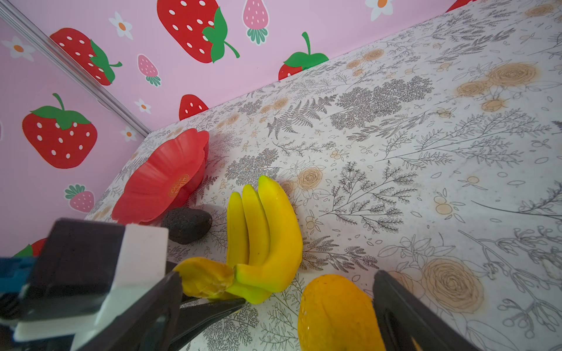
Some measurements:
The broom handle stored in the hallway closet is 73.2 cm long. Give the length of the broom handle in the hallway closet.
73.2 cm

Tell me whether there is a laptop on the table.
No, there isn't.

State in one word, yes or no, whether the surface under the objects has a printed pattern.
Yes

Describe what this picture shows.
A gripper reaches over a plant-patterned tablecloth holding a bunch of yellow bananas, another yellow fruit-like object, a dark oval object and a red petal-shaped bowl, with a pink strawberry-print backdrop behind.

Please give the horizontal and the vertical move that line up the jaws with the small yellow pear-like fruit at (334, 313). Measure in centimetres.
About 4.0 cm to the right and 5.3 cm down.

